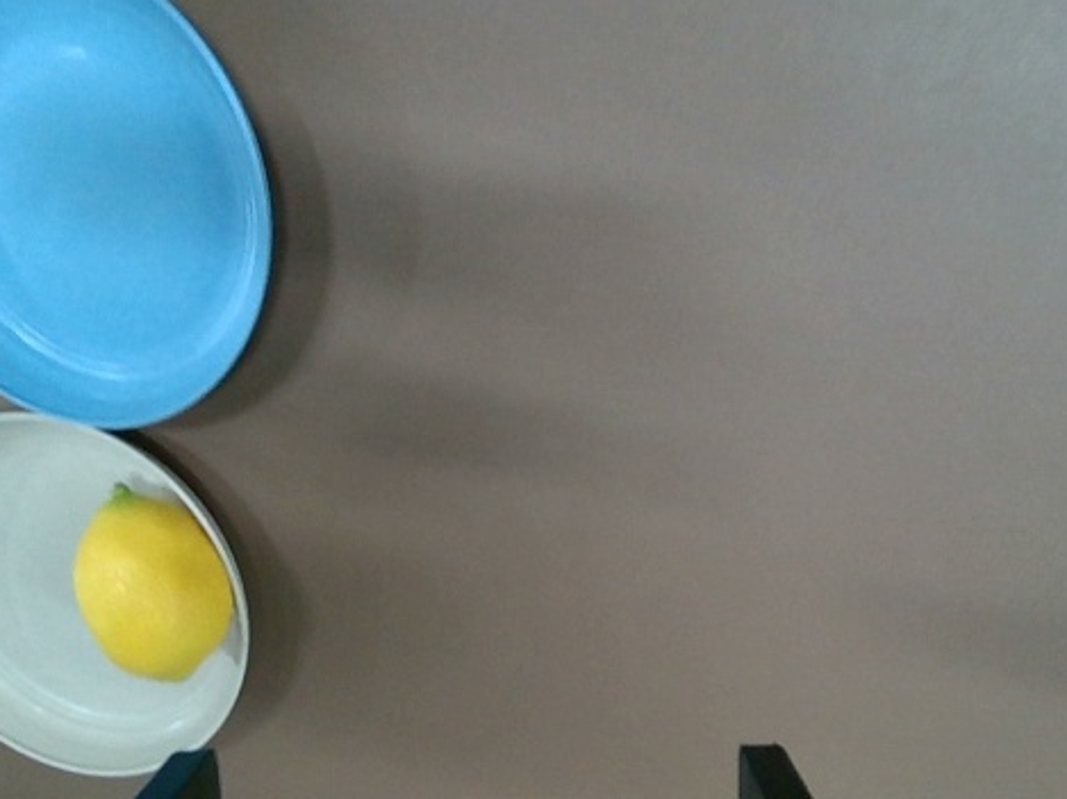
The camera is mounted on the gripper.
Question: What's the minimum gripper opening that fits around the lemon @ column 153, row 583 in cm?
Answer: 7.6cm

